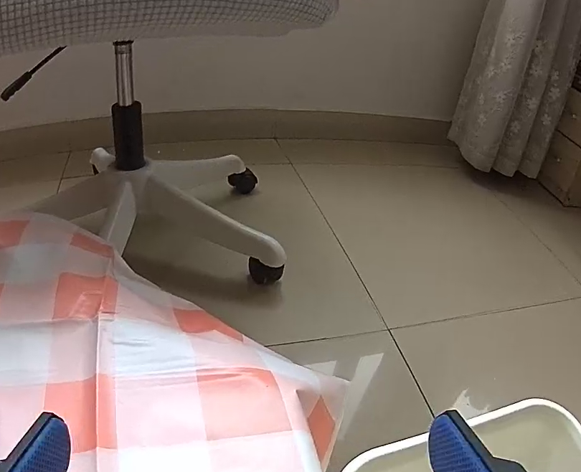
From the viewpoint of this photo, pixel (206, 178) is 0.894m away.
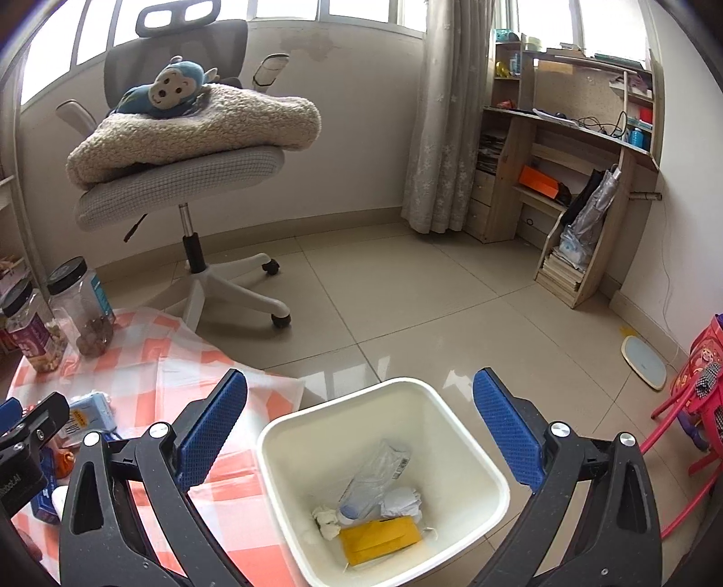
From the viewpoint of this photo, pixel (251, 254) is 1.158m away.
